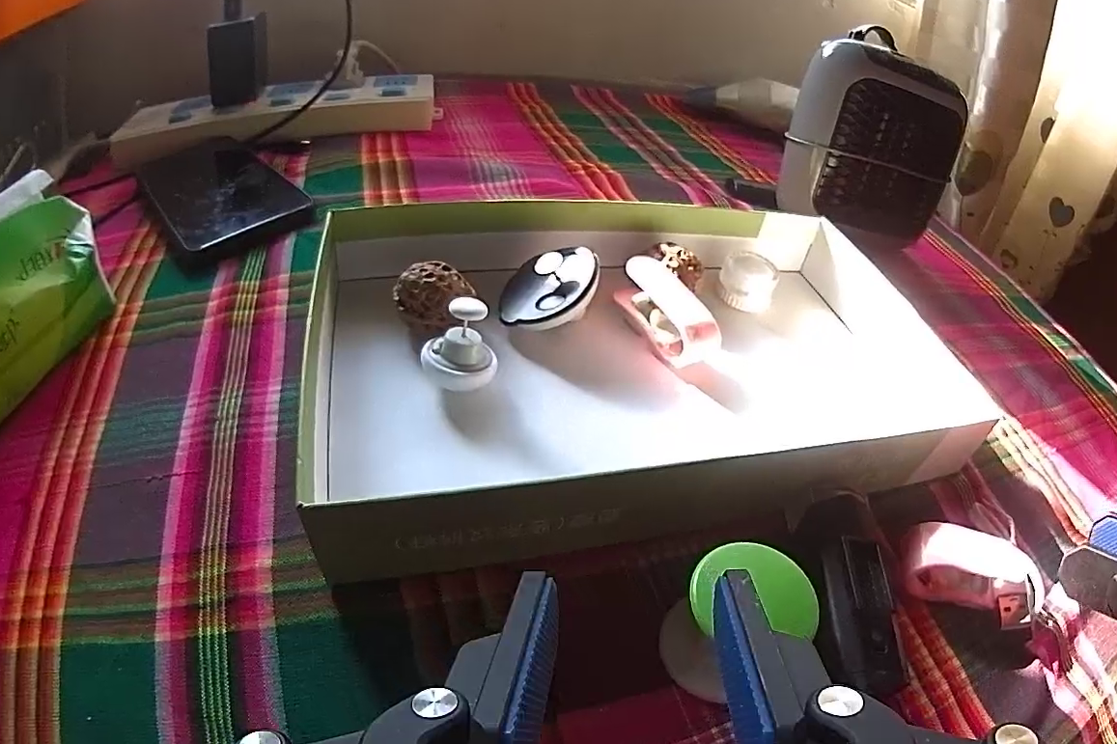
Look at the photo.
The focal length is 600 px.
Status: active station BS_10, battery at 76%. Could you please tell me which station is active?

The active station is BS_10.

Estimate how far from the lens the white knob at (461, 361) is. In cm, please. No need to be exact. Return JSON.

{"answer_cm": 19}

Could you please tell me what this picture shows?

It shows a shallow open box holding several small objects on a colourful plaid cloth, with a power strip and other items around it and a gripper's jaws at the bottom edge.

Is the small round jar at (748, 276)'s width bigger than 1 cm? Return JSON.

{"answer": true}

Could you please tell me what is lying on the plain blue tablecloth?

The tablecloth isn't plain blue; it's a multicoloured plaid with pink, green and orange.

